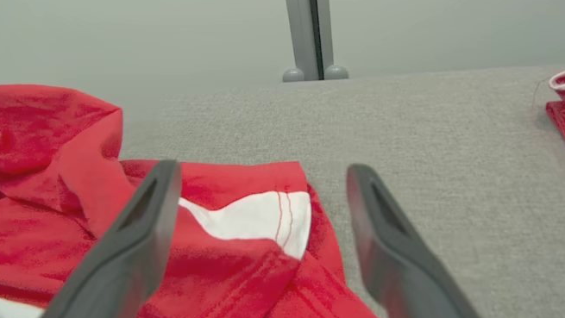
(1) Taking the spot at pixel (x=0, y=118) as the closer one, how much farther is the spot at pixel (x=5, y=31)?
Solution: Around 484 mm deeper.
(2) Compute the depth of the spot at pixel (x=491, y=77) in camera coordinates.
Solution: Close to 367 mm.
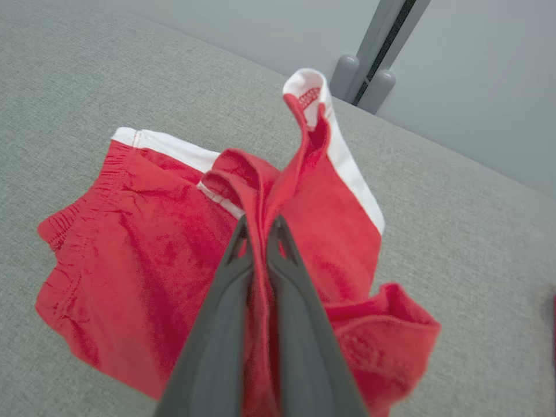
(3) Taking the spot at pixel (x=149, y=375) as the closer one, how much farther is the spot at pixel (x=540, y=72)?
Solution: Around 266 mm deeper.
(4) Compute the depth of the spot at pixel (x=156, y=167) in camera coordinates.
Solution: Close to 163 mm.
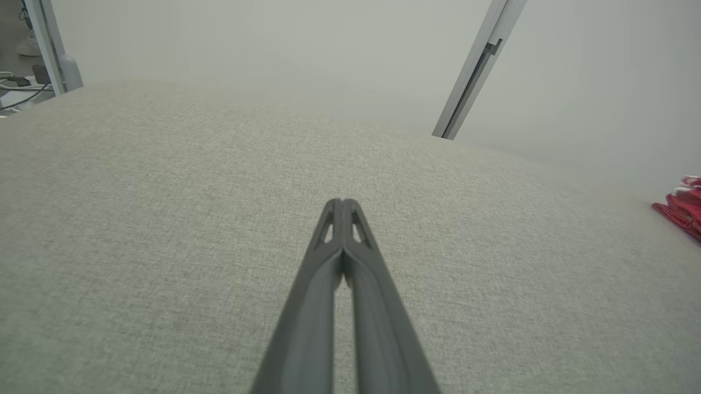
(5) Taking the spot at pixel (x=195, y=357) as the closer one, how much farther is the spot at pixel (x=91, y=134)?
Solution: Around 110 mm deeper.
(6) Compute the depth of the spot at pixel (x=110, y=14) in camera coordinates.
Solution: Close to 582 mm.
